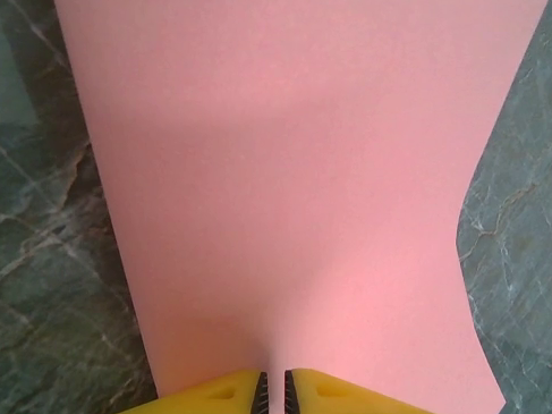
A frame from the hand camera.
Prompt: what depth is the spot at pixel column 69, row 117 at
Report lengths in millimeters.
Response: about 70 mm

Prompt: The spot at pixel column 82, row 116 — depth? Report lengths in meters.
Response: about 0.07 m

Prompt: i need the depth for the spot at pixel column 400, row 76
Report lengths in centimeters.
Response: about 11 cm

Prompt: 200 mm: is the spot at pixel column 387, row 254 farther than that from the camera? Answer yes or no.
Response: no

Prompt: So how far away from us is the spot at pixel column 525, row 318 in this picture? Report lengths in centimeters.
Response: about 16 cm

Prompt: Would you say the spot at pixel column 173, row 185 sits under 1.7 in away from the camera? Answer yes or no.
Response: no

